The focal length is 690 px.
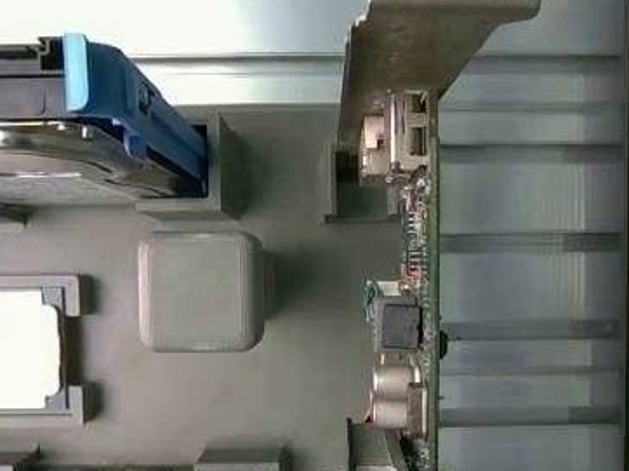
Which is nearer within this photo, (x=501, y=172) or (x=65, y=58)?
(x=65, y=58)

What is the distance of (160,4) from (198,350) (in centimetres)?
20.4

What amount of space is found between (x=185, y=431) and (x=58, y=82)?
18.7 centimetres

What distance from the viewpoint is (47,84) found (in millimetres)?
157

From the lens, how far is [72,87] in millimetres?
148

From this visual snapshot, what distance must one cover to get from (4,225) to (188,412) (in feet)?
0.373

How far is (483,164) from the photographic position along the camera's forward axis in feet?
1.008

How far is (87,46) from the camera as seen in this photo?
0.148 meters

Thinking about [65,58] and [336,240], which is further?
[336,240]

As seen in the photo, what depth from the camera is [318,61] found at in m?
0.313

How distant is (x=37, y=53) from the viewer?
15.9 centimetres

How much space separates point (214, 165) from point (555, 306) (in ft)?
0.530

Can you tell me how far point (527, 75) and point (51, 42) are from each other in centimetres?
21.6

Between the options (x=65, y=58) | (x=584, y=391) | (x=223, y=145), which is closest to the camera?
(x=65, y=58)

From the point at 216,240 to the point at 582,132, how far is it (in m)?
0.206

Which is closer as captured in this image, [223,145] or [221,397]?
[223,145]

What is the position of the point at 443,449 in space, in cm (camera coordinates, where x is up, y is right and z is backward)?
(-9.8, 5.9, -30.3)

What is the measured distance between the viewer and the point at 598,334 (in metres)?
0.301

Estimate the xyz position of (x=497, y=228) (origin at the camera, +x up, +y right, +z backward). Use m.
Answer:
(0.003, 0.082, -0.306)

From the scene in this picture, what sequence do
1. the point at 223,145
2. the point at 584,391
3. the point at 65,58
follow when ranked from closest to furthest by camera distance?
the point at 65,58
the point at 223,145
the point at 584,391

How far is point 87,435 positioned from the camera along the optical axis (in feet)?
0.989

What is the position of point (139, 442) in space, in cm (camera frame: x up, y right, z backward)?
(-9.2, -7.8, -30.1)

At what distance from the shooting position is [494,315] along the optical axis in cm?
30.4
